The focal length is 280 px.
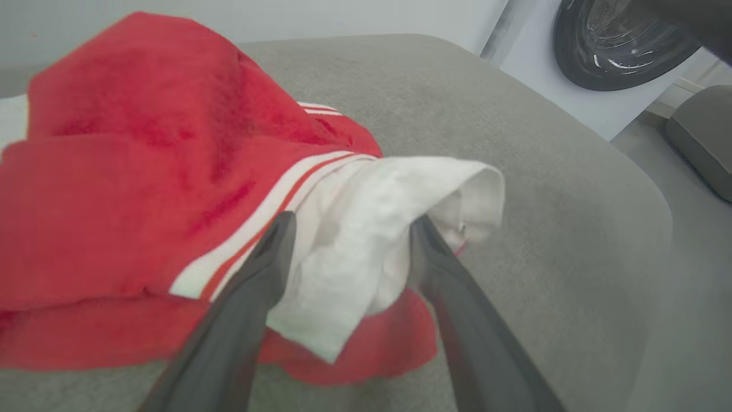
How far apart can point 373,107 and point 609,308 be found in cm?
26.1

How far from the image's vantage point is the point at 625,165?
358mm

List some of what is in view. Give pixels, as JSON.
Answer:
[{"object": "washing machine door", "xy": [617, 46]}, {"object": "garment", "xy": [114, 171]}]

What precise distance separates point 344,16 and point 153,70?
55.7 centimetres

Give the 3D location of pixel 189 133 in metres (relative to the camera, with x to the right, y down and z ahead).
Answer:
(-0.078, -0.029, 0.125)

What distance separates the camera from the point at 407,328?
0.446 feet

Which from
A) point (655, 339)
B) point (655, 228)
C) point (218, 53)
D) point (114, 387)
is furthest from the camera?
point (655, 228)

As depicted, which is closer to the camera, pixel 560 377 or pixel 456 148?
pixel 560 377

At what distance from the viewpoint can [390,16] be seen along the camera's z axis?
0.645 meters

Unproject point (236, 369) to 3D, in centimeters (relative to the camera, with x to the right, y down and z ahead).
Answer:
(-2.8, 3.8, 6.1)

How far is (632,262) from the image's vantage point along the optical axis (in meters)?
0.249

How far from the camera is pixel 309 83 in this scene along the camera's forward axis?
0.274 m

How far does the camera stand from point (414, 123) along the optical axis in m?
0.270

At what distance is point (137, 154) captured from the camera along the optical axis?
0.385 feet

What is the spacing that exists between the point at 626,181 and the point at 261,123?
1.387ft

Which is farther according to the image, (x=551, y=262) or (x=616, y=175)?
(x=616, y=175)

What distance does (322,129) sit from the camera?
0.629 feet

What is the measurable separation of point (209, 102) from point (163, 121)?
0.022 metres
